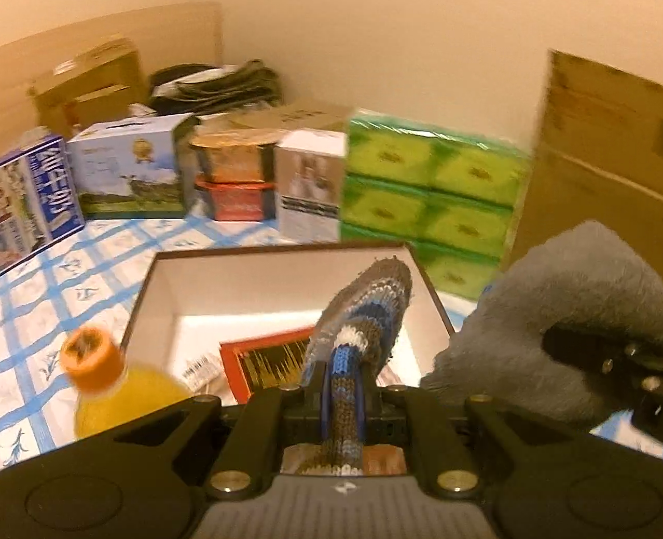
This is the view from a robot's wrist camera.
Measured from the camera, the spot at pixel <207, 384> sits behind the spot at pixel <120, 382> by 0.266 metres.
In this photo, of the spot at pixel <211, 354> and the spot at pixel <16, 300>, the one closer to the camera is the spot at pixel <211, 354>.
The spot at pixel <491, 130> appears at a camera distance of 0.977 metres.
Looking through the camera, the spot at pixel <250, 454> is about 0.068 metres away.
